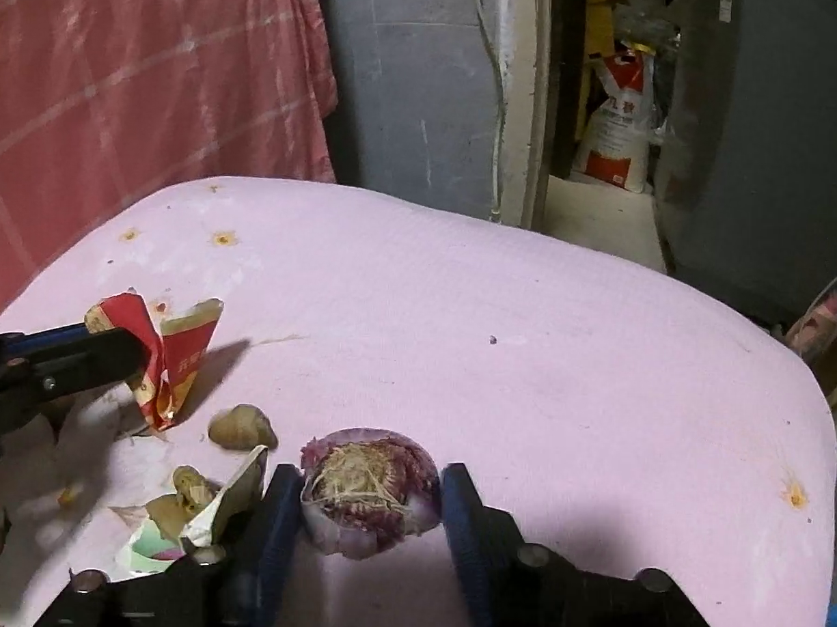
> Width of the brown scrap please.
1.6 centimetres.
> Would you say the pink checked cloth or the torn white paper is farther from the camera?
The pink checked cloth.
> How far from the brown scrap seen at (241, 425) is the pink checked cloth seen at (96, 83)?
30.0 centimetres.
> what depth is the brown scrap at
13.1 centimetres.
